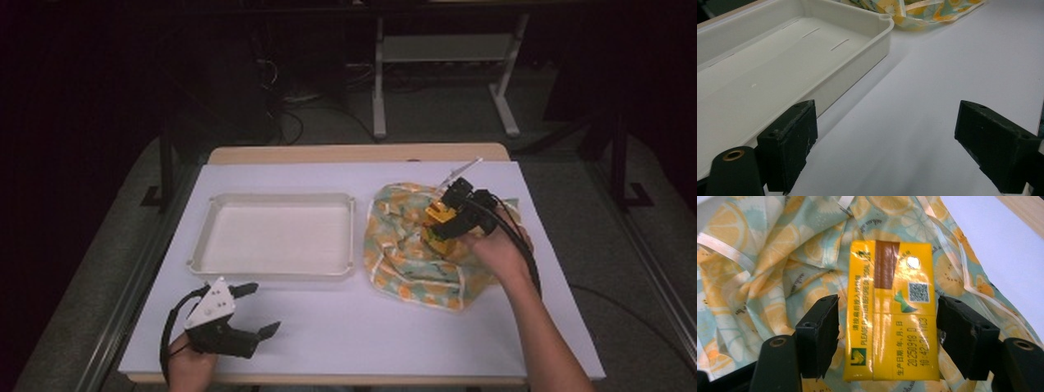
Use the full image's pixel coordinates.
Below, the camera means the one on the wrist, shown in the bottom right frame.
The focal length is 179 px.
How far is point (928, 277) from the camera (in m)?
0.094
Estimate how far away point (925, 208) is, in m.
0.181
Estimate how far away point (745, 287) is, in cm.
13.4
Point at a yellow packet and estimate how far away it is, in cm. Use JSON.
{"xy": [889, 278], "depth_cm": 11.0}
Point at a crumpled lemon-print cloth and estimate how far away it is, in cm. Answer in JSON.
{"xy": [774, 257], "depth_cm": 13.8}
